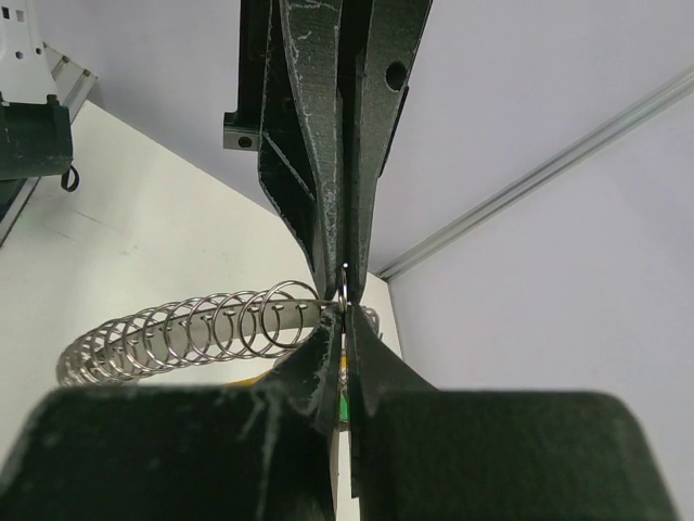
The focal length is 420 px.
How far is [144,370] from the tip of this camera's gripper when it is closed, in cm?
7.5

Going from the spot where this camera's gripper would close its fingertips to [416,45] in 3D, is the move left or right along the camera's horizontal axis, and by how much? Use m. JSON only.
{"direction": "right", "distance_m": 0.025}

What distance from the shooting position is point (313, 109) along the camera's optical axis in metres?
0.142

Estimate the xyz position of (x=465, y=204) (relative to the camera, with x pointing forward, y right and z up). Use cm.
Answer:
(93.6, 26.0, 13.1)

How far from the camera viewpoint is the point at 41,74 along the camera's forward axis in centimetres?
36.3

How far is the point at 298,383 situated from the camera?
0.080 metres

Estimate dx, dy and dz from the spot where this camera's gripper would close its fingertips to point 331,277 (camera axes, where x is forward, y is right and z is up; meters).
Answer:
(-0.005, -0.004, 0.013)

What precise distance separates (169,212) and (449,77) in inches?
19.72

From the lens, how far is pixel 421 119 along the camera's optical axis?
762 millimetres

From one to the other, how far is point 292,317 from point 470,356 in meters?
0.747

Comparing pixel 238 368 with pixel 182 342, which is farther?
pixel 238 368

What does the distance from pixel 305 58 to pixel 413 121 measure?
2.182 ft

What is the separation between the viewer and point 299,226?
6.75 inches

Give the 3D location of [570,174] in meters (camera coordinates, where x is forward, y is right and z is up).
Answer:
(0.839, 0.445, 0.179)

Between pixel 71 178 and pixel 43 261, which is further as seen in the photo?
pixel 71 178

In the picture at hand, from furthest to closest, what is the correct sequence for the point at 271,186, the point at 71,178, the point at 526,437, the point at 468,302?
the point at 468,302, the point at 71,178, the point at 271,186, the point at 526,437

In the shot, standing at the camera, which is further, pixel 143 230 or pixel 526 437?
pixel 143 230

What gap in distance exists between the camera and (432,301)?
0.952m

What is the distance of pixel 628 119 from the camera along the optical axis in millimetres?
783

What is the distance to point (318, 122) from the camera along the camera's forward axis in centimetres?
14.2

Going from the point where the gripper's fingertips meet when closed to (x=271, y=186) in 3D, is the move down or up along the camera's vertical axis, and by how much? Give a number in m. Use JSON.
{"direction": "up", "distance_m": 0.051}

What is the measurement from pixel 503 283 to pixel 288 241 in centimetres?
43.4

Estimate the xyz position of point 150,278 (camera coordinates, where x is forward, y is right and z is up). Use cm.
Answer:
(53.7, -25.4, -1.9)

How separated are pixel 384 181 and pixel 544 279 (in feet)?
1.190

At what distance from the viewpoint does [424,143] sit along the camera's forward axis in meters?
0.802

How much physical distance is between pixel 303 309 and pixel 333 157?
5.3cm

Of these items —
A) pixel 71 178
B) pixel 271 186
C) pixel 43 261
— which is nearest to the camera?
pixel 271 186
